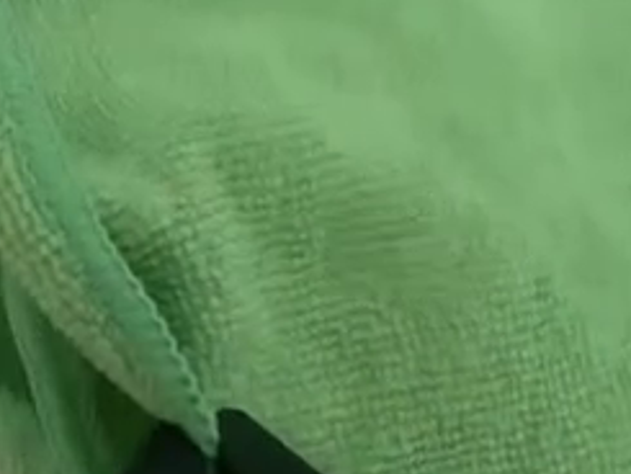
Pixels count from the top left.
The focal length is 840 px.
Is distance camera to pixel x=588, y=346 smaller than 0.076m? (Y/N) N
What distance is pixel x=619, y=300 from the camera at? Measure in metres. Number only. 0.157
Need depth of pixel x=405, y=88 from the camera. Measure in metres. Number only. 0.159
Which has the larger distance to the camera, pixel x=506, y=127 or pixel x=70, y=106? pixel x=506, y=127
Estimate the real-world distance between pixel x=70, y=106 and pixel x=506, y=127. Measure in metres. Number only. 0.079
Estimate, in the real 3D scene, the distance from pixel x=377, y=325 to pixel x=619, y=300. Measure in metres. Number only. 0.046
